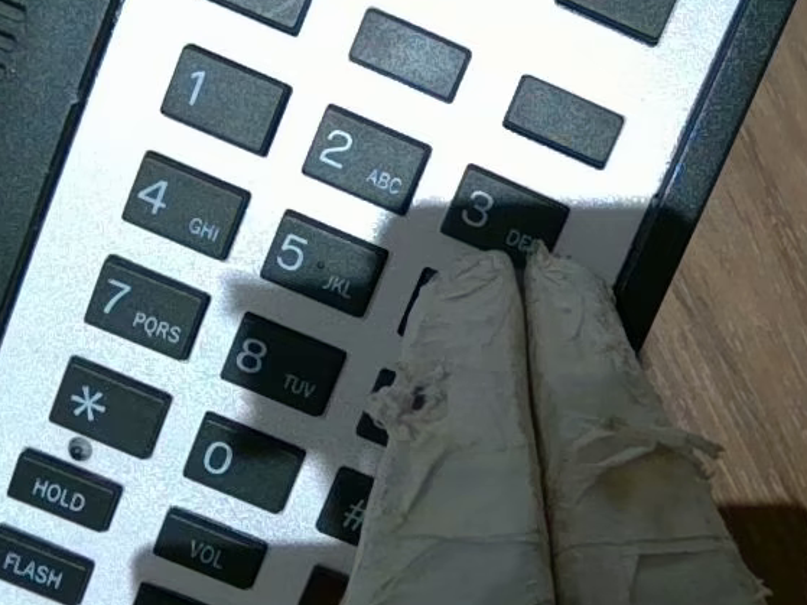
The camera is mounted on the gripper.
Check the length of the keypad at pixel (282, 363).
15 mm

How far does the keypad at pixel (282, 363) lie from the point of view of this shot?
129 mm

